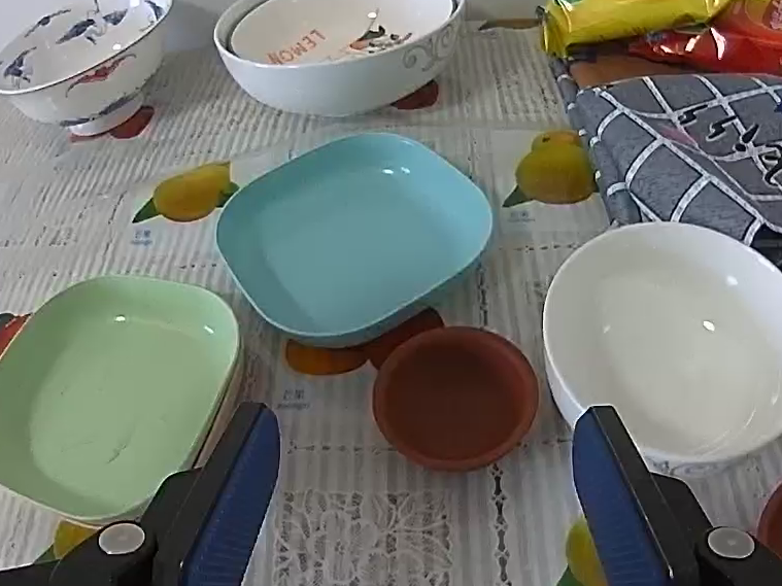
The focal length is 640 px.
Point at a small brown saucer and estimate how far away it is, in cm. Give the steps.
Location: (456, 394)
Edges: (372, 399), (539, 399)
Span in the image = 539 - 372 = 167 px
Real span ≈ 7.2 cm
Depth = focal length * real span / span in the image = 640 * 7.2 / 167 = 27.6 cm
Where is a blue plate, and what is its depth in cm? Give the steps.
Location: (353, 235)
Edges: (251, 304), (450, 163)
Span in the image = sqrt((450 - 251)^2 + (304 - 163)^2) = 244 px
Real span ≈ 14.1 cm
Depth = focal length * real span / span in the image = 640 * 14.1 / 244 = 37.0 cm
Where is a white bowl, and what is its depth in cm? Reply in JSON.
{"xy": [678, 338], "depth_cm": 28.2}
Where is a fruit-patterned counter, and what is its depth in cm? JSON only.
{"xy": [415, 544], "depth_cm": 25.1}
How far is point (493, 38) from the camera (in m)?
0.539
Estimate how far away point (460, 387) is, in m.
0.283
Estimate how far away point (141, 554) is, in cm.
6.9
